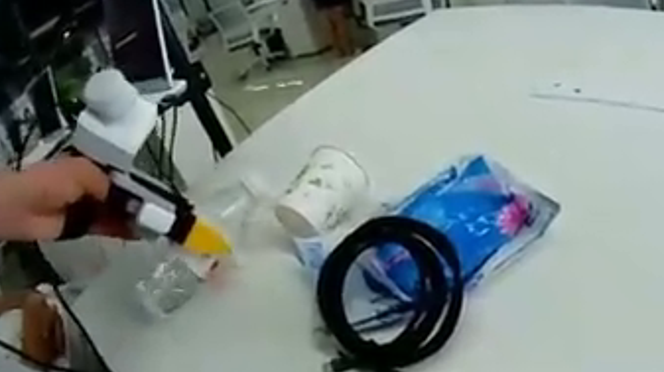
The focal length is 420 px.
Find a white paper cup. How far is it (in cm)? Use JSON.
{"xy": [332, 184], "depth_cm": 39.2}
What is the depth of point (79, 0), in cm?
356.4
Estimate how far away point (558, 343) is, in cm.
26.0
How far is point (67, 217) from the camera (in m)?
0.298
